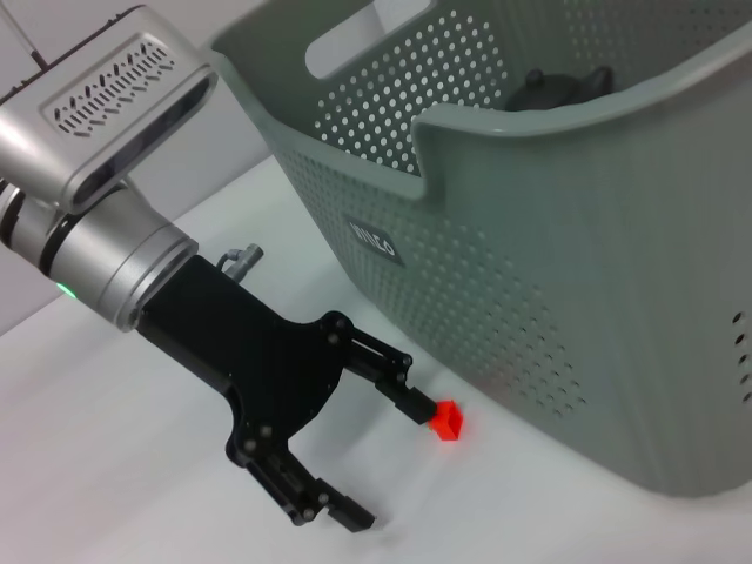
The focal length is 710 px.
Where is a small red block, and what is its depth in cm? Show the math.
Location: (447, 418)
Edges: (445, 400), (445, 441)
Size in the image = 441 − 400 = 41 px
Actual size ≈ 2.2 cm
Depth = focal length × actual size ÷ size in the image = 710 × 2.2 ÷ 41 = 38.1 cm
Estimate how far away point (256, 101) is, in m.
0.407
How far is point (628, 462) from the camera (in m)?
0.293
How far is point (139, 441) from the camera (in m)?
0.495
